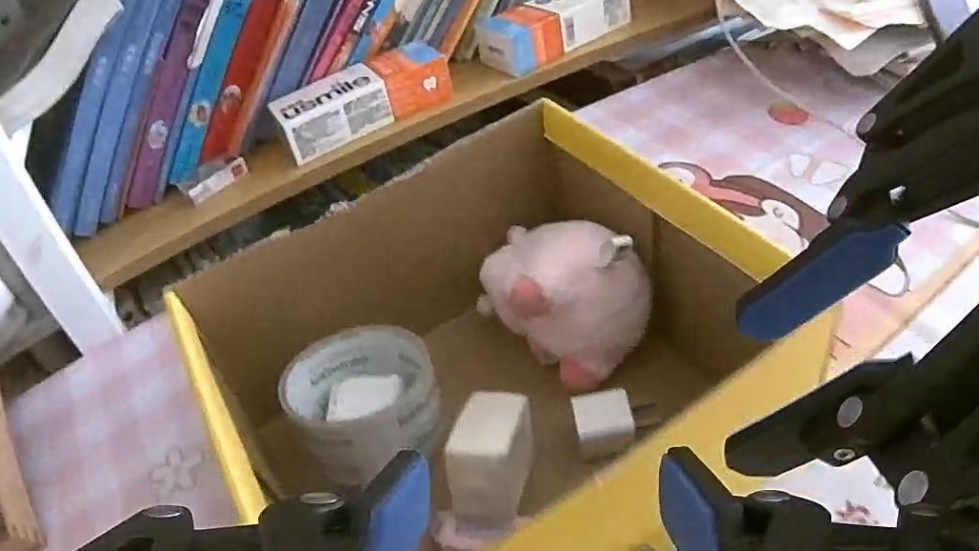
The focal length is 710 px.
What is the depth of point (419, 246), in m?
0.398
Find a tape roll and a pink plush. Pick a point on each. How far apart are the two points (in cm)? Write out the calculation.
Tape roll: at (350, 451), depth ≈ 33.0 cm
Pink plush: at (568, 283), depth ≈ 34.7 cm
Difference across the image ≈ 13.3 cm
Depth difference = 34.7 − 33.0 = 1.7 cm
Distance = √(difference across the image² + depth difference²) = √(13.3² + 1.7²) = 13.4 cm
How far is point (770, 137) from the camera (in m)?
0.549
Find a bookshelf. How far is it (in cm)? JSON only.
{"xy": [144, 240], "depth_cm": 49.6}
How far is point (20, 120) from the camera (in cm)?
38.8
